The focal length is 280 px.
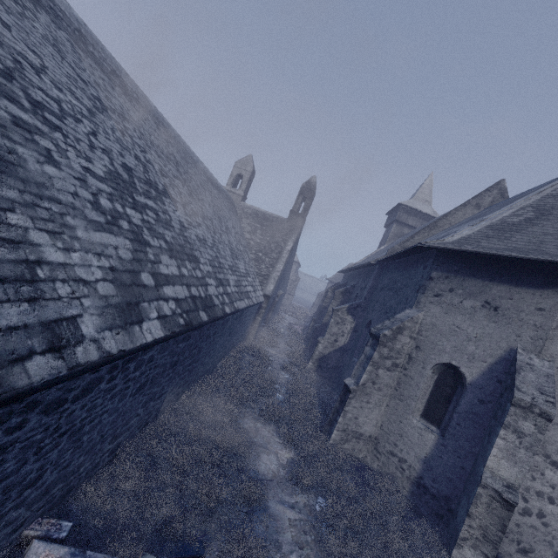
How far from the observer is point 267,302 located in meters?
16.4

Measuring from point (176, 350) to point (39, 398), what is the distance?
3.32m

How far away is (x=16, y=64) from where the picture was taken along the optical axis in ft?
14.5

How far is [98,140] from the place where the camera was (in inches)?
228

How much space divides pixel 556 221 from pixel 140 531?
11601 millimetres

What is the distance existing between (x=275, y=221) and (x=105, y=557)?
20.8 meters

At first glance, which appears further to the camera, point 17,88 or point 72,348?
point 17,88

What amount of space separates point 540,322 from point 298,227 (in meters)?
17.0

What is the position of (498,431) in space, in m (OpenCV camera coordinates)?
(4.75, 3.30, 6.05)

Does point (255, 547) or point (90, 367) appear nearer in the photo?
point (90, 367)

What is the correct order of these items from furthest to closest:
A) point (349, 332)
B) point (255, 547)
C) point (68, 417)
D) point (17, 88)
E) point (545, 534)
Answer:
point (349, 332)
point (545, 534)
point (255, 547)
point (17, 88)
point (68, 417)

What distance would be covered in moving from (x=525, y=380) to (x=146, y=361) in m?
7.89

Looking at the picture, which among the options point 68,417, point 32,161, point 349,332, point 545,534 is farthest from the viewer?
point 349,332

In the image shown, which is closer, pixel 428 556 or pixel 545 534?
pixel 428 556

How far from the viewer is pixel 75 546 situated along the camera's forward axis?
12.1 ft

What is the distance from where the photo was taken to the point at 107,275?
4047 mm

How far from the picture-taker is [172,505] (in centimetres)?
459

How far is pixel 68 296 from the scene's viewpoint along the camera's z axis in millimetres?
3227

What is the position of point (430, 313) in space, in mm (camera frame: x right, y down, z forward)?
(4770, 1086, 8797)

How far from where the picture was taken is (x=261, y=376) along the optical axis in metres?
11.7

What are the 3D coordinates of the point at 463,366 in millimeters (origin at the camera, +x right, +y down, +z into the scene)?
(5063, 2406, 7660)

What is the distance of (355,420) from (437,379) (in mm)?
2749

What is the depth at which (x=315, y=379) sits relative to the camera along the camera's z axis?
14.2 meters
